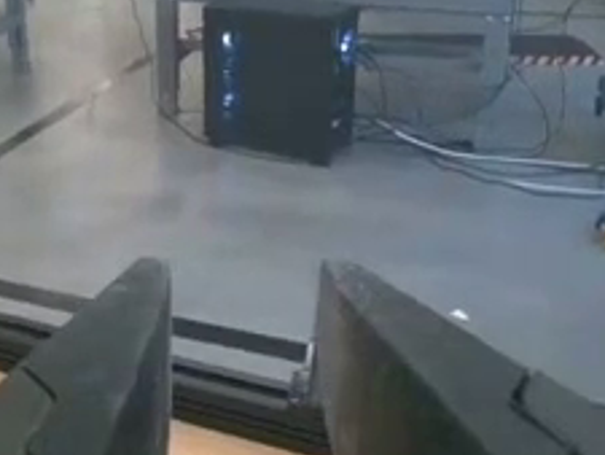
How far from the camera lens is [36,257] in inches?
89.42

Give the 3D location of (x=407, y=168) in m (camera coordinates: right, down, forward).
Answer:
(0.326, -0.196, 2.897)

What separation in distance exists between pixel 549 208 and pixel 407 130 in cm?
62.2

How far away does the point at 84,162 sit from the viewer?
285.3 centimetres

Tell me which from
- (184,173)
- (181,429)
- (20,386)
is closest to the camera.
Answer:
(20,386)

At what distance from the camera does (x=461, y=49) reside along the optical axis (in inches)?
133.46

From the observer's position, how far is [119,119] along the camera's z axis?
322.4 centimetres

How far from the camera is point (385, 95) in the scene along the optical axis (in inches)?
132.11

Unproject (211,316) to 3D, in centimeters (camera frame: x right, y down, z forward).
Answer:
(-22.2, 20.8, 206.8)

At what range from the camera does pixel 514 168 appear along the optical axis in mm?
2907

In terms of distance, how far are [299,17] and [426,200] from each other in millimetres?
682

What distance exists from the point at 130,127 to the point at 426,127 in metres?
1.05

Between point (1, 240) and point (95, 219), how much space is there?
285 mm

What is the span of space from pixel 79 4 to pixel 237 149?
5.520ft

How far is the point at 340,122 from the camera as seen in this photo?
9.322ft

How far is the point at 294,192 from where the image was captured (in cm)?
272.0

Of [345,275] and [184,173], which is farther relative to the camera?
[184,173]

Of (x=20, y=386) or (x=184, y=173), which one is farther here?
(x=184, y=173)

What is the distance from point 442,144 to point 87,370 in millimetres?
2957

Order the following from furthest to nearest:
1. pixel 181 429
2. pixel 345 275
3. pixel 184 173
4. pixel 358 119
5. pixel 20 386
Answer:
pixel 358 119, pixel 184 173, pixel 181 429, pixel 345 275, pixel 20 386

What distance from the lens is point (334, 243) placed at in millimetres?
2426

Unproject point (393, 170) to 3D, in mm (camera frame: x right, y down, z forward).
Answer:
(281, -185, 2871)
